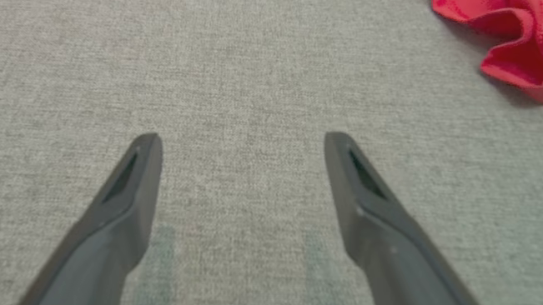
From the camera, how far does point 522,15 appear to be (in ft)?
0.591

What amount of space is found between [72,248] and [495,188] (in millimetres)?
146

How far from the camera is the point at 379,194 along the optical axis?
8.9cm

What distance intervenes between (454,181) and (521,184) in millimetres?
27

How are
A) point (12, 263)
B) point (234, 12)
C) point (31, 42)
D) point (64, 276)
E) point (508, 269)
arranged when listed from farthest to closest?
point (234, 12), point (31, 42), point (508, 269), point (12, 263), point (64, 276)

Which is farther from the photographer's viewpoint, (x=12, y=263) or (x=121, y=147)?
(x=121, y=147)

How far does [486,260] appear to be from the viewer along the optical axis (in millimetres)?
144

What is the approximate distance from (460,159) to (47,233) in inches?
5.79

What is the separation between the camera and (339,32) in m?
0.200

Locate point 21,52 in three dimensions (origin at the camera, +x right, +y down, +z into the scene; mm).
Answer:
(-107, -42, 166)

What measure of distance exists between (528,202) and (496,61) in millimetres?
68

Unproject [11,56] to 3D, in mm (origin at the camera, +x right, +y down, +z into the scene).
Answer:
(-110, -40, 164)

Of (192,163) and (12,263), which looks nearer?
(12,263)

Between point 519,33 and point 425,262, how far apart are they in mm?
176

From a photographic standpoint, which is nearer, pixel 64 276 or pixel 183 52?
pixel 64 276

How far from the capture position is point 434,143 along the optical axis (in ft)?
0.547

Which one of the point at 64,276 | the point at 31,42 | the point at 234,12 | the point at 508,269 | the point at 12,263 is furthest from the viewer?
the point at 234,12

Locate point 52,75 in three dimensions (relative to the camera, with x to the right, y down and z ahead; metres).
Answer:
(-0.089, -0.031, 0.161)

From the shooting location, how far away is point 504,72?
0.612 feet

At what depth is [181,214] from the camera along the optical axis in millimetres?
137

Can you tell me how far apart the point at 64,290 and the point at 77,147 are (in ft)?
0.295

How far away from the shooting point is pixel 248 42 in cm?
18.8

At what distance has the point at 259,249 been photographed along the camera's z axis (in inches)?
5.31
